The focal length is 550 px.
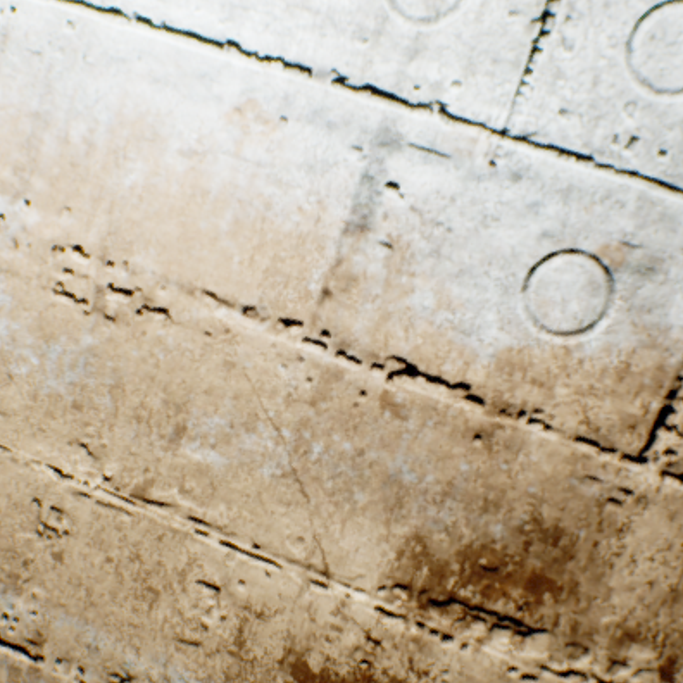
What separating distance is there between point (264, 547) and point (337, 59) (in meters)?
0.70

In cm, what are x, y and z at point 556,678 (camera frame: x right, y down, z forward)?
(30, 48, 74)

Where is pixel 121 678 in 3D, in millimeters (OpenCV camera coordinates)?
(-355, 545, 827)

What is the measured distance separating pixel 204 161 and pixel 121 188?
0.44ft

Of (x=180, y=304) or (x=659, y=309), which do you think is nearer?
(x=659, y=309)

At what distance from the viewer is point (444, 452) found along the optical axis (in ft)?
2.53

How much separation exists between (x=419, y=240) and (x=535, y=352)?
8.6 inches

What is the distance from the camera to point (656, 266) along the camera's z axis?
742 mm

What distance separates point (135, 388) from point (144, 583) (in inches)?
12.1

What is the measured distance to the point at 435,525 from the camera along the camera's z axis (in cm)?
77

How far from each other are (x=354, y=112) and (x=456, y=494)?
0.55 m

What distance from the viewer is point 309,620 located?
2.59 feet

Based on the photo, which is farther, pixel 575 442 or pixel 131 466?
pixel 131 466

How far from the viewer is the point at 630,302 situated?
74 centimetres

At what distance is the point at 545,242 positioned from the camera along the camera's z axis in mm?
760

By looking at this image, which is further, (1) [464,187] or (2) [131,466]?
(2) [131,466]

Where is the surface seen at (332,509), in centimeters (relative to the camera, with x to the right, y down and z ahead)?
(-1, 25, 79)

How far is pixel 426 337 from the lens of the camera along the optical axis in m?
0.78

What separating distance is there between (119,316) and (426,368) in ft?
1.53

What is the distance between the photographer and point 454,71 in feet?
2.56

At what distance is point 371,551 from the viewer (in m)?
0.78
